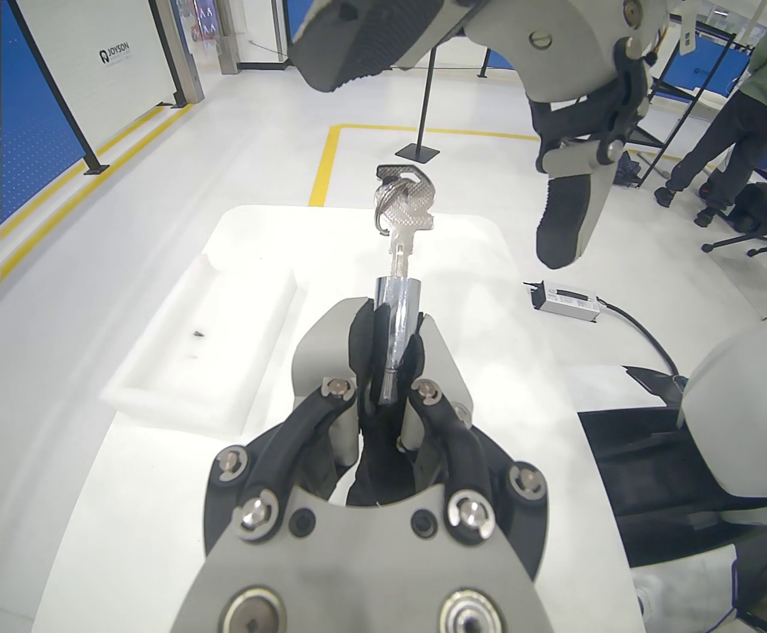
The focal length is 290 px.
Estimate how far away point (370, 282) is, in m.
0.51
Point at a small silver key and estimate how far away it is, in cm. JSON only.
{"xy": [405, 194], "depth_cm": 12.1}
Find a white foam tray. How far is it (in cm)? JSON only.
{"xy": [193, 372], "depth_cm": 37.2}
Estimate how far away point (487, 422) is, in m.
0.36
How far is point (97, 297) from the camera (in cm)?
127.5
